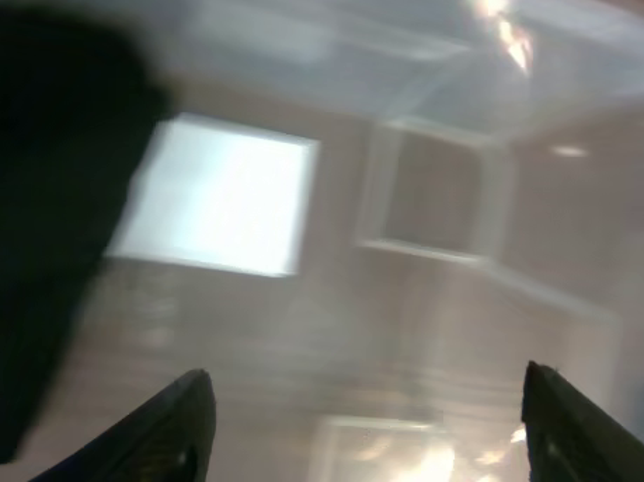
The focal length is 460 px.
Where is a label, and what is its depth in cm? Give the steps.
Position in the image: (220, 195)
Edges: (134, 182), (305, 210)
Size in pixels = √((305 - 134)² + (210 - 182)²) = 173 px
Physical size ≈ 8.9 cm
Distance = focal length × physical size / size in pixels = 460 × 8.9 / 173 = 23.7 cm
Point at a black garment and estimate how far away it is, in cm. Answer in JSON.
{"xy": [2, 217], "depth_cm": 21.8}
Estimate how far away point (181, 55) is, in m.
0.234
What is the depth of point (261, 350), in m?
0.254
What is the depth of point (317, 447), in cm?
26.7
